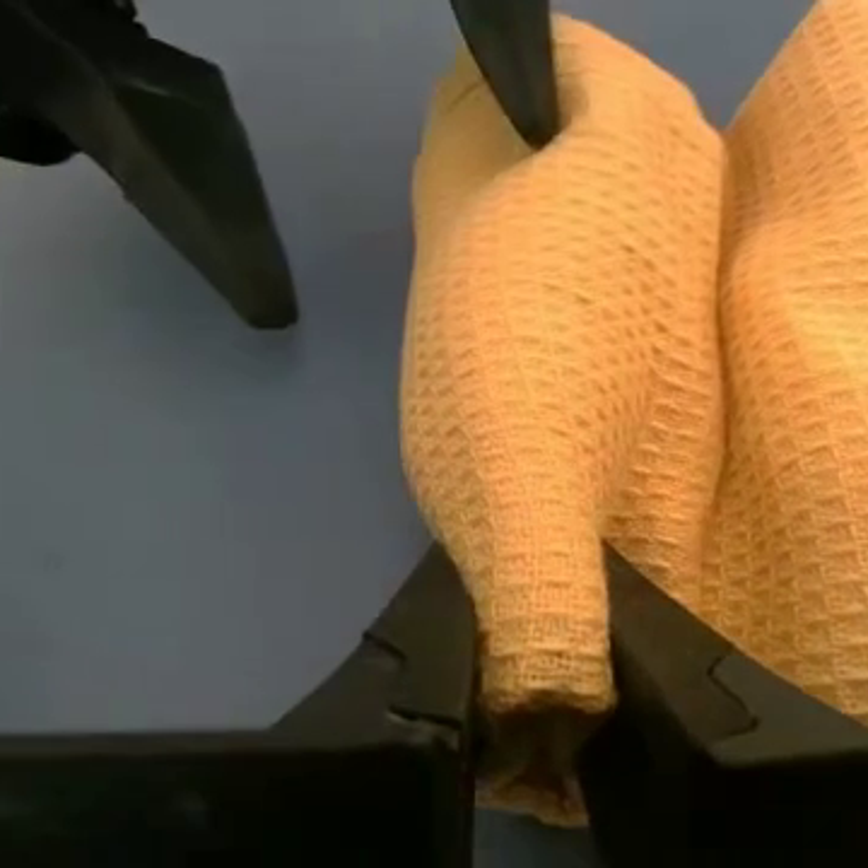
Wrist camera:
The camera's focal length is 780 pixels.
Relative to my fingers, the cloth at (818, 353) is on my right.
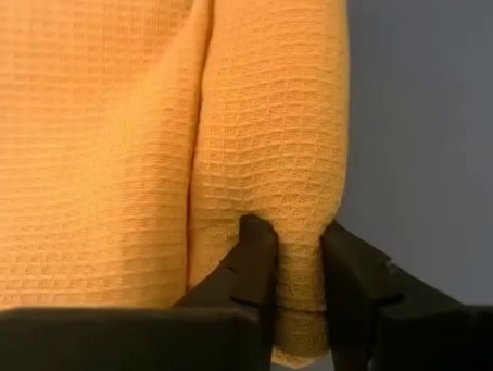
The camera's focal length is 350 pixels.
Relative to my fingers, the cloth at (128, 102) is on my left.
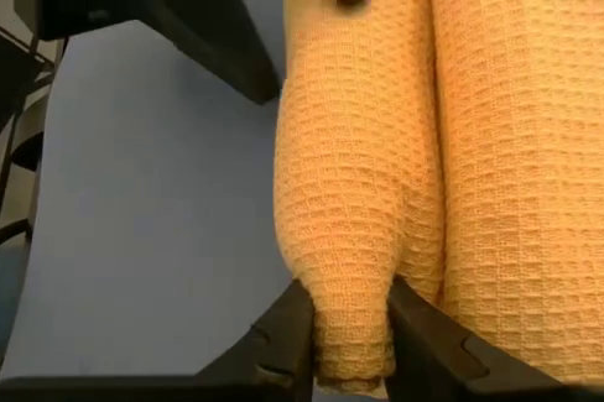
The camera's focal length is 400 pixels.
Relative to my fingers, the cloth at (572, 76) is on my right.
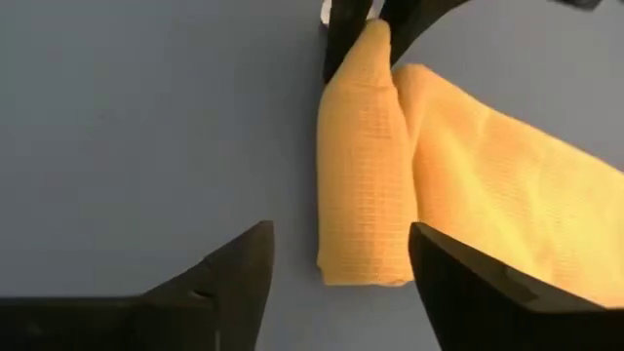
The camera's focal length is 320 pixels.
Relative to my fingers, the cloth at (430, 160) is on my right.
